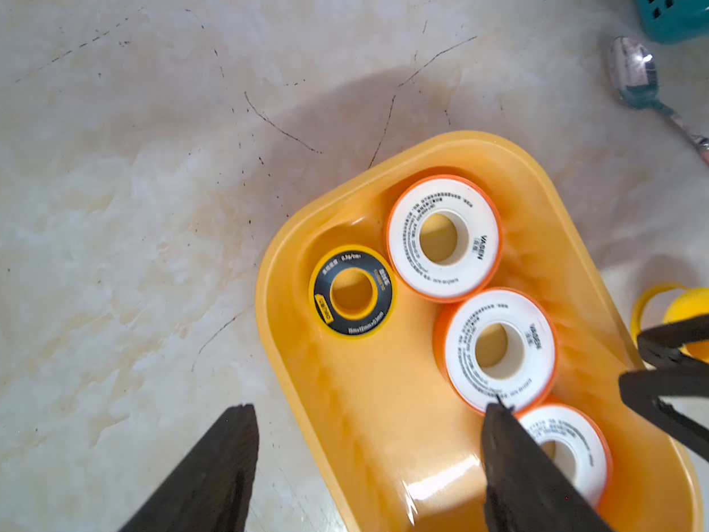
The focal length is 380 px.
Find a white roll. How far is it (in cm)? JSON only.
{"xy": [448, 197], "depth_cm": 23.0}
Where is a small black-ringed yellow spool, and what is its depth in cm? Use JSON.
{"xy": [353, 277], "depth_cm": 23.5}
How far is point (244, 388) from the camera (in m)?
0.238
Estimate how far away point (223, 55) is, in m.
0.248
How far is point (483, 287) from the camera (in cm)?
22.7
